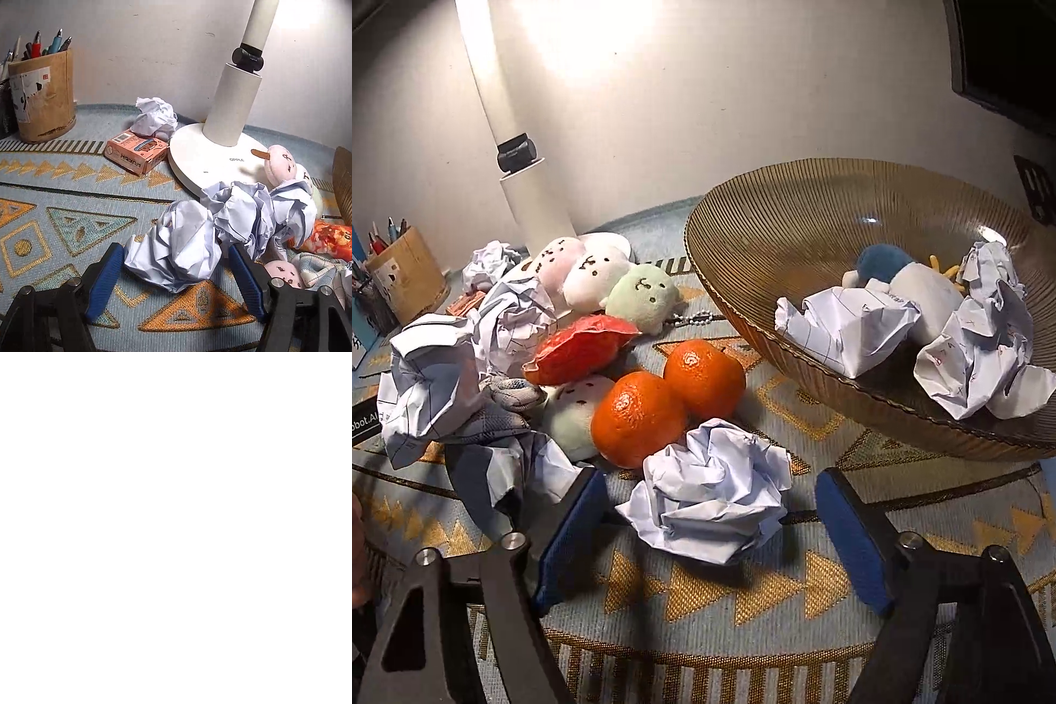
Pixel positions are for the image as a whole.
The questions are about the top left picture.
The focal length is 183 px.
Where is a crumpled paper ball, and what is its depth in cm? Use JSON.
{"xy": [173, 252], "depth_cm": 9.7}
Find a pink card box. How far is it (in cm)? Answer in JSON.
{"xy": [134, 151], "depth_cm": 17.5}
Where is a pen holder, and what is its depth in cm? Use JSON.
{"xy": [43, 97], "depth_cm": 15.1}
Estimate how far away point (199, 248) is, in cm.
9.8
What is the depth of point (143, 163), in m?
0.171
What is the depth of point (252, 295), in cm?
7.3
